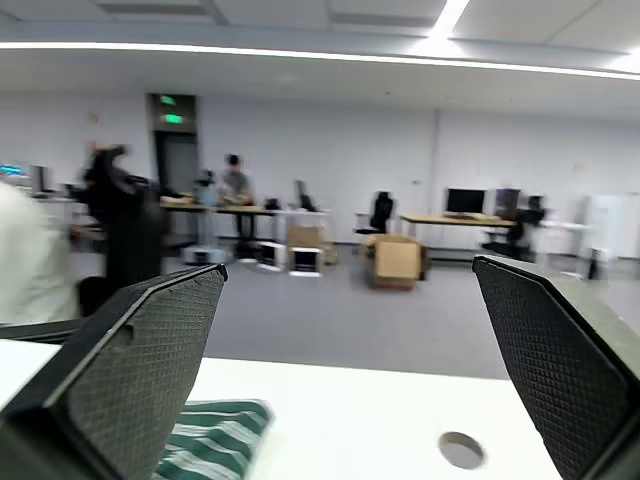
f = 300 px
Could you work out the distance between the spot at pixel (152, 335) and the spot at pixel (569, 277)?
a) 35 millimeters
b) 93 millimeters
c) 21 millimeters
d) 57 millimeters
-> b) 93 millimeters
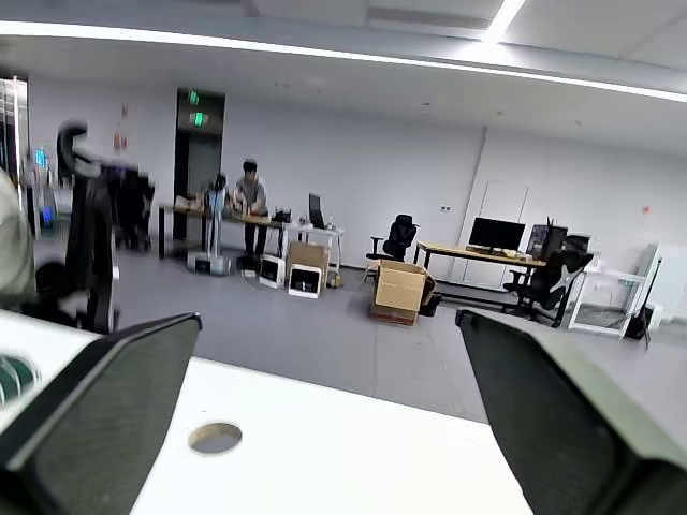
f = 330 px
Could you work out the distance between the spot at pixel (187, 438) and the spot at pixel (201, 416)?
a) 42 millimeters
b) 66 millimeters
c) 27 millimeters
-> c) 27 millimeters
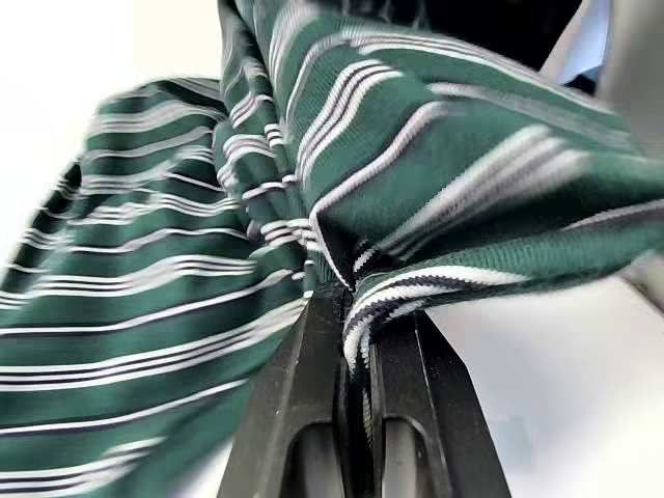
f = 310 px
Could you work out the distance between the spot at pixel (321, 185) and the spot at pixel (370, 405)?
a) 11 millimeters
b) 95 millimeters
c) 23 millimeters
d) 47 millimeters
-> d) 47 millimeters
